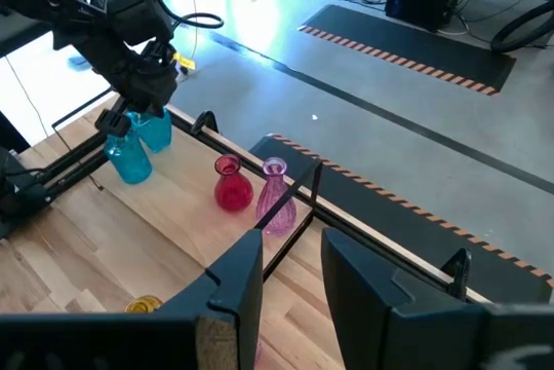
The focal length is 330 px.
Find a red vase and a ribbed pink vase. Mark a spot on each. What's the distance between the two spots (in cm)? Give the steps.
Red vase: pixel (232, 191), depth ≈ 56.4 cm
Ribbed pink vase: pixel (280, 225), depth ≈ 55.0 cm
Offset in the image plane ≈ 9.8 cm
Depth offset = 56.4 - 55.0 = 1.4 cm
Distance = √(offset in the image plane² + depth offset²) = √(9.8² + 1.4²) = 9.9 cm
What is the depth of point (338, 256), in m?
0.086
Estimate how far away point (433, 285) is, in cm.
53.6
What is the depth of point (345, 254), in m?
0.084
